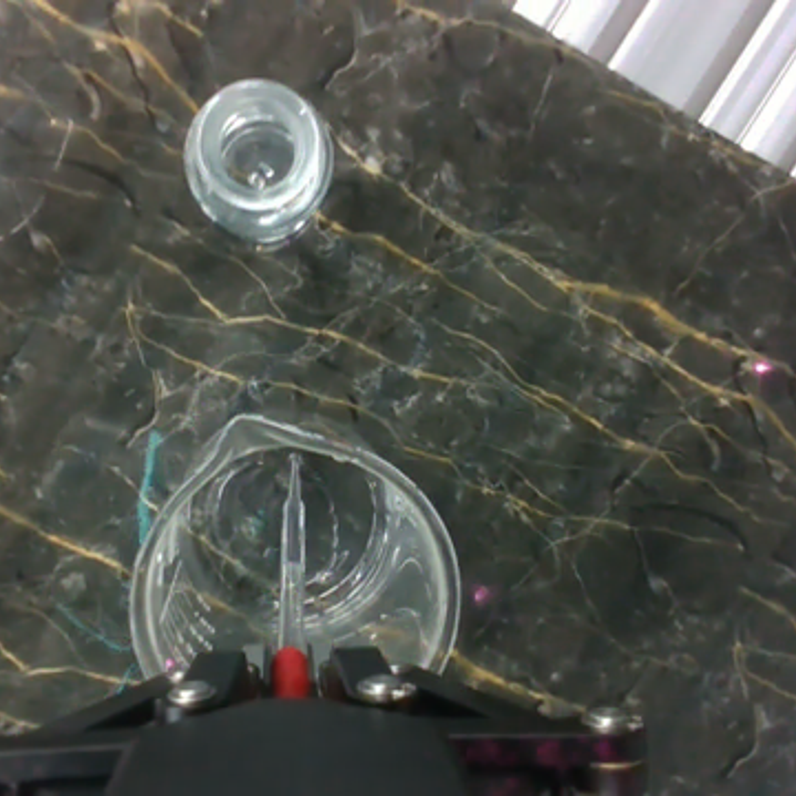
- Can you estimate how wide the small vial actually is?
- 0.044 m
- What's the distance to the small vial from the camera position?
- 0.287 m
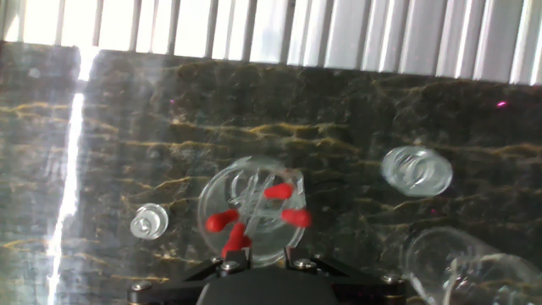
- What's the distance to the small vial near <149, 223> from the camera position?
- 0.401 m
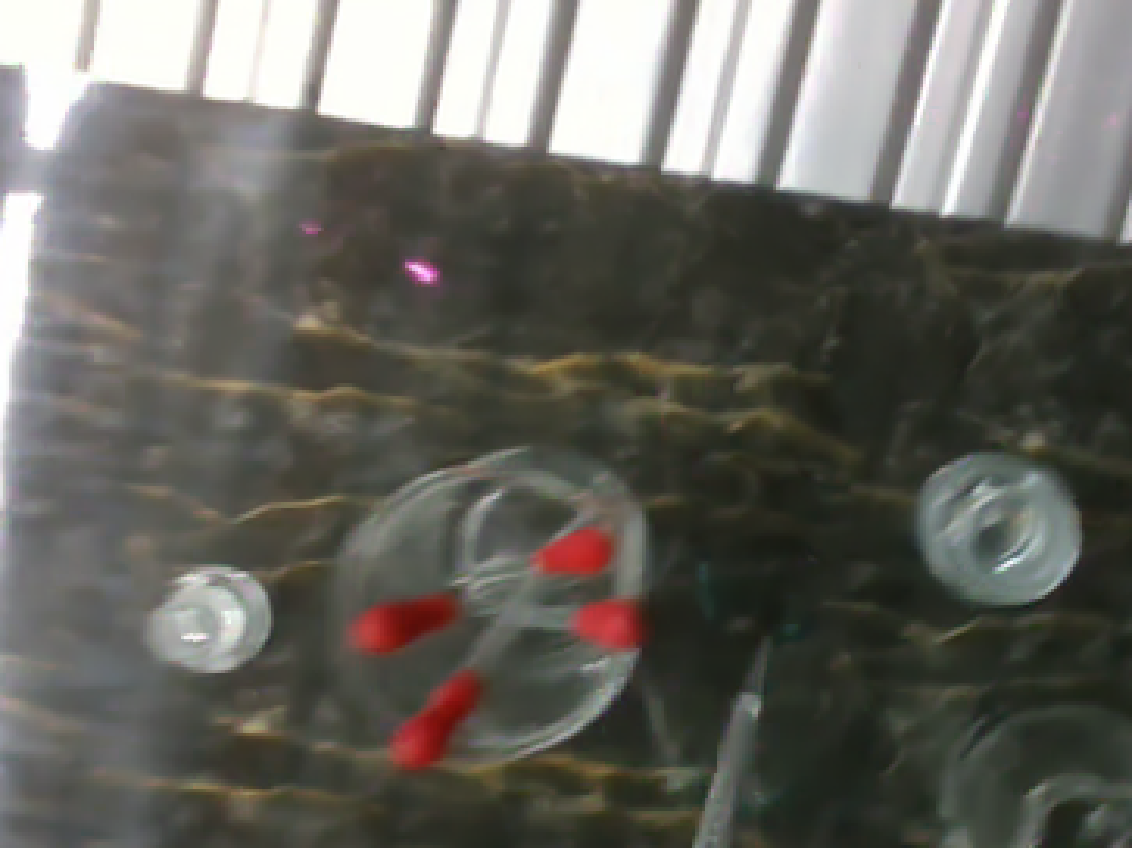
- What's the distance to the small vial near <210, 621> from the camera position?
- 0.499 m
